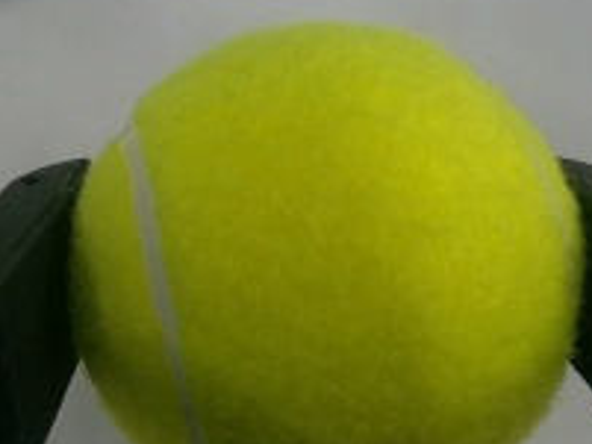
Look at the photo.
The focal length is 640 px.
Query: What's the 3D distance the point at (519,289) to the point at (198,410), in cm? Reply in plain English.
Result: Measured in 3D, the distance from the point at (519,289) to the point at (198,410) is 3.9 cm.
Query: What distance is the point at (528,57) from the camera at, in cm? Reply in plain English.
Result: In camera coordinates, the point at (528,57) has a depth of 15.5 cm.
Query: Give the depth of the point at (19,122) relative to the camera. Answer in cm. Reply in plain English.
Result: The estimated depth of the point at (19,122) from the camera is 15.3 cm.
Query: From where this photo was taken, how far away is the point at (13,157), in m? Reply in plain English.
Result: Relative to the camera, the point at (13,157) sits at a depth of 0.153 m.
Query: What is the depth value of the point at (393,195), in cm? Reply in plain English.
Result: The distance between the lens and the point at (393,195) is 7.0 cm.
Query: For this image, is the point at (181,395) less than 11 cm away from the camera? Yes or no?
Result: Yes.
